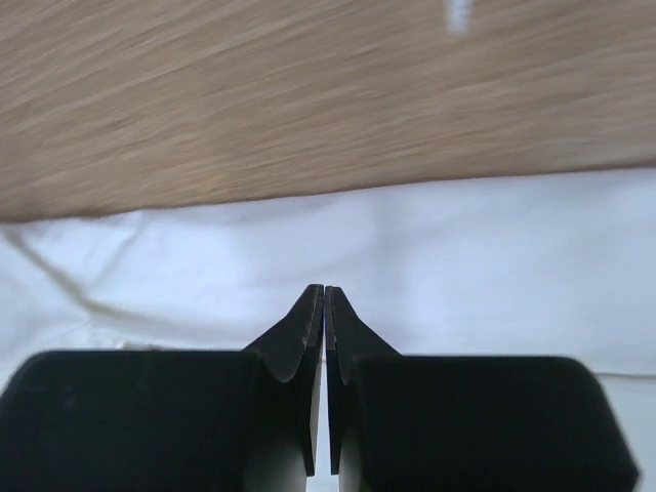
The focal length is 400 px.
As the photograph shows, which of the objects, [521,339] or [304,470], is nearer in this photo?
[304,470]

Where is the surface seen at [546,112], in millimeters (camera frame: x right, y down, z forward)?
(102, -63, 187)

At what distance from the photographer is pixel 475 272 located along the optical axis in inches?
8.51

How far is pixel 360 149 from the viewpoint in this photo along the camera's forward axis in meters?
0.222

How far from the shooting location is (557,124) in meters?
0.186

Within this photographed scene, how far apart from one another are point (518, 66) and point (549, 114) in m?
0.027

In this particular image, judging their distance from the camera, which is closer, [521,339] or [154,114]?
[521,339]

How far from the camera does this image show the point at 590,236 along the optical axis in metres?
0.192

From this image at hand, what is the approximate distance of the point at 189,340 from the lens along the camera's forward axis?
0.302 meters

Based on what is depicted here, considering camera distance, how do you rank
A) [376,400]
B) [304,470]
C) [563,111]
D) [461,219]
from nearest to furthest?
[376,400]
[304,470]
[563,111]
[461,219]

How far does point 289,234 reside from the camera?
25.1 cm

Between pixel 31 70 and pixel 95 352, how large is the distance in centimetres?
35.5

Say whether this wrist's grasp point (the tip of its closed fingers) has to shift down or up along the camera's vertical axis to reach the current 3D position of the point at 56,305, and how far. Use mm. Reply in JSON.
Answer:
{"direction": "down", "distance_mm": 34}

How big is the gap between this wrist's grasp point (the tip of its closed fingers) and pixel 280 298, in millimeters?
121

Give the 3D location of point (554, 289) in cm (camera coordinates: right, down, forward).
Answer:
(11.5, 2.3, 20.4)

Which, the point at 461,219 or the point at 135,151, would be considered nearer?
the point at 461,219

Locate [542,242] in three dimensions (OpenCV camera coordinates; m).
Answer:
(0.107, -0.002, 0.201)

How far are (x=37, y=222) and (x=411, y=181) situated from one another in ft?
0.979

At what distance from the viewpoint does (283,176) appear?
24.3 cm

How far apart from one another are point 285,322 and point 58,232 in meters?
0.287

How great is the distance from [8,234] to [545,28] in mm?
404

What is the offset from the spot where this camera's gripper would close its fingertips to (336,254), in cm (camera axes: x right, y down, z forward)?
(0.7, -1.2, 9.4)

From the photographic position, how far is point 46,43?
283mm

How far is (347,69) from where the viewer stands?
214 millimetres

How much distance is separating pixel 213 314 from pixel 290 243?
8.5 cm

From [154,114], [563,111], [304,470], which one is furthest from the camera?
[154,114]

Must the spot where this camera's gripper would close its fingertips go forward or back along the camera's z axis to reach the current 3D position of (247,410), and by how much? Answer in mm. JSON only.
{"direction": "back", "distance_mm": 113}
